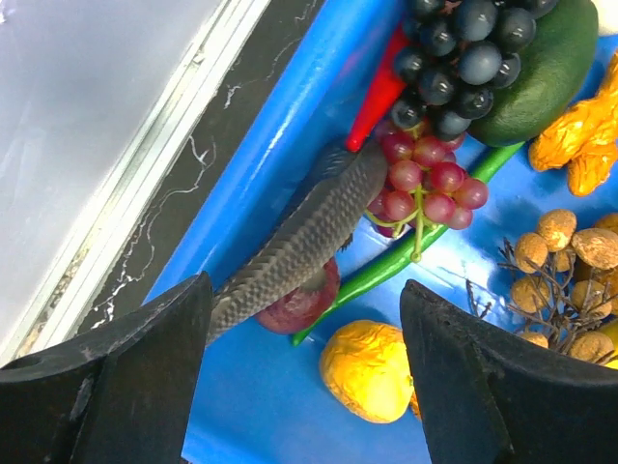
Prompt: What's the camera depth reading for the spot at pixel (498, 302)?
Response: approx. 289 mm

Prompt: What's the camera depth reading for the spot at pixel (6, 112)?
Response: approx. 193 mm

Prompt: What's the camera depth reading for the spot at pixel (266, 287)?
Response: approx. 181 mm

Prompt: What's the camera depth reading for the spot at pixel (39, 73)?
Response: approx. 196 mm

